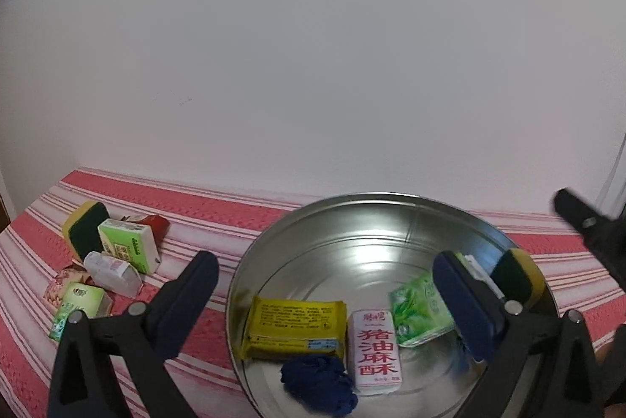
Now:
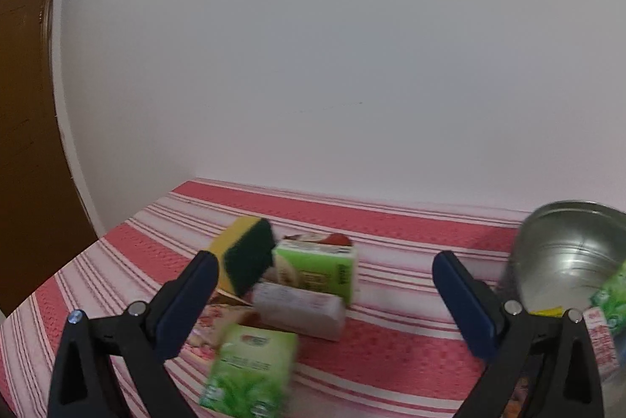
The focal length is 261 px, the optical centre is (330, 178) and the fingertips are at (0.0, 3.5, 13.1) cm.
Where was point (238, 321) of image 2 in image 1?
[77, 280]
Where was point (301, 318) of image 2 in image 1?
[107, 278]
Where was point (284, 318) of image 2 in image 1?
[100, 278]
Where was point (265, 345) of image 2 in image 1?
[84, 295]
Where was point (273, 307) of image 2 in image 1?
[94, 270]
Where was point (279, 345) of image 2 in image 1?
[91, 295]
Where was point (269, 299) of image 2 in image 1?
[91, 263]
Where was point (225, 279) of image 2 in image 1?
[73, 249]
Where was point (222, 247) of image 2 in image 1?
[69, 224]
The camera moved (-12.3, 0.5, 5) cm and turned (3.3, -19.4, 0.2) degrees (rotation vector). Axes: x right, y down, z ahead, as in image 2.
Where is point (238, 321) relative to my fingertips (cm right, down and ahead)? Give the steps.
Match in image 1: (77, 280)
Lens distortion: too large to triangulate
Depth: about 17.6 cm
Right of the camera: about -7.4 cm
Down from the camera: about 11.4 cm
Offset = (right, down, depth) - fingertips = (-7.4, 11.4, 17.6) - (0.0, 3.5, 13.1) = (-7.4, 7.9, 4.5) cm
Between the fingers? no
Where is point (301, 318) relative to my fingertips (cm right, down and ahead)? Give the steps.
Match in image 1: (107, 278)
Lens distortion: too large to triangulate
Depth: about 17.1 cm
Right of the camera: about -2.2 cm
Down from the camera: about 10.2 cm
Offset = (right, down, depth) - fingertips = (-2.2, 10.2, 17.1) - (0.0, 3.5, 13.1) = (-2.2, 6.7, 4.0) cm
Between the fingers? no
